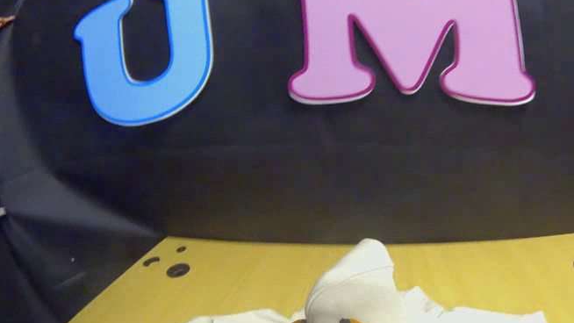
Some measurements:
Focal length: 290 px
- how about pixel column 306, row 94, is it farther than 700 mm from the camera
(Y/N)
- N.
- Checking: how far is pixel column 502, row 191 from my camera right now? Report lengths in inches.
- Around 15.9 in.
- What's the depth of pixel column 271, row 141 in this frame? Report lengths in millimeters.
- Around 449 mm.
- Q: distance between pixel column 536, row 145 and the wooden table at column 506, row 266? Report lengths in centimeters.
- Around 26.4 cm.
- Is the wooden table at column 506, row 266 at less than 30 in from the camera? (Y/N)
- Y.
